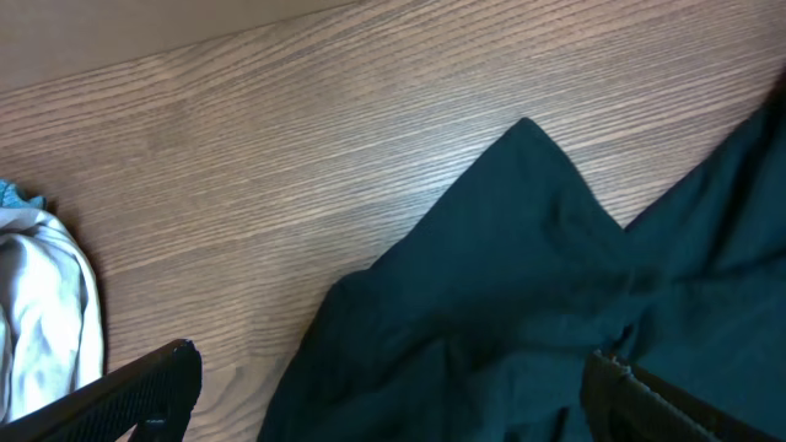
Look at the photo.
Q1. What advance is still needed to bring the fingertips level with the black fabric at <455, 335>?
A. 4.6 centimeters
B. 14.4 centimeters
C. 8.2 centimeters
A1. B.

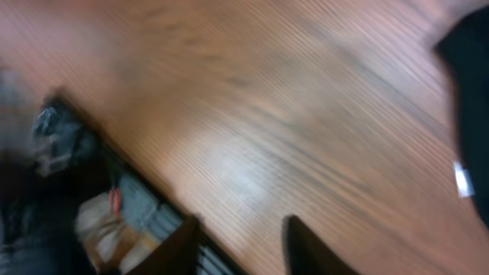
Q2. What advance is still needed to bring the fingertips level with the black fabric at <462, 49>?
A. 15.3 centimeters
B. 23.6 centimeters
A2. A.

